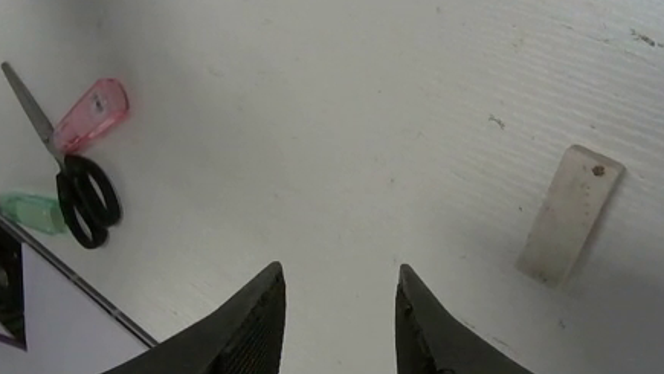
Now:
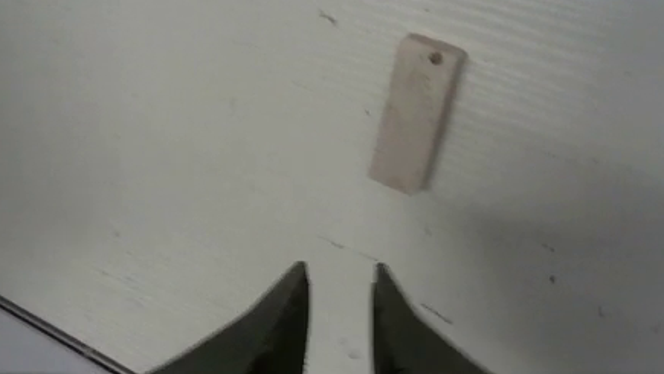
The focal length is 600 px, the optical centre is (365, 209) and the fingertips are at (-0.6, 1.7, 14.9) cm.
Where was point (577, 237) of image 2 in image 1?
out of view
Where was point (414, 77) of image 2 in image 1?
[574, 184]
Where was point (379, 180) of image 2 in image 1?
[524, 272]
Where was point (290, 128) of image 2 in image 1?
[443, 213]
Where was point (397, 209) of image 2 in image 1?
[535, 300]
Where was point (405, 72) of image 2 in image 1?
[566, 179]
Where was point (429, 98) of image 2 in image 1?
[586, 204]
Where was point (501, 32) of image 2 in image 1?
[661, 154]
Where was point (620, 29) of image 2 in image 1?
out of view
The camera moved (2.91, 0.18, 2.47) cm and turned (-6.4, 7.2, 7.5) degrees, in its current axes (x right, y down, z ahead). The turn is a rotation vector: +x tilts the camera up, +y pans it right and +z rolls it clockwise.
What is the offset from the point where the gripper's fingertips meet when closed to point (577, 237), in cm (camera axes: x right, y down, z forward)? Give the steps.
In image 1: out of view, so can't triangulate
Depth by eye ≈ 21.1 cm
Right of the camera = (x - centre x) * depth / focal length = (577 - 365) * 21.1 / 600 = 7.5 cm
Down from the camera = (y - centre y) * depth / focal length = (237 - 209) * 21.1 / 600 = 1.0 cm
From the fingertips = (right, down, depth) - fingertips = (7.5, 1.0, 21.1) - (-0.6, 1.7, 14.9) = (8.1, -0.7, 6.2) cm
Between the fingers? no
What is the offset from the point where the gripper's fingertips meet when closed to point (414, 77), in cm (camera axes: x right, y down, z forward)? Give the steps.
In image 1: (574, 184)
Lens distortion: small
With the camera's turn undone = (574, 184) rotated by (6.4, -7.2, -7.5) degrees = (486, 97)
Disparity in x = 486 - 414 = 72 px
Pixels from centre = 486 - 365 = 121 px
Depth = (focal length * move right - pixels from centre * move ahead) / disparity = (600 * 2.91 - 121 * 2.47) / 72 = (1746 - 298.87) / 72 = 1447.13 / 72 = 20.1 cm
Right of the camera = (x - centre x) * depth / focal length = (414 - 365) * 20.1 / 600 = 1.6 cm
Down from the camera = (y - centre y) * depth / focal length = (77 - 209) * 20.1 / 600 = -4.4 cm
From the fingertips = (right, down, depth) - fingertips = (1.6, -4.4, 20.1) - (-0.6, 1.7, 14.9) = (2.2, -6.1, 5.2) cm
Between the fingers? no
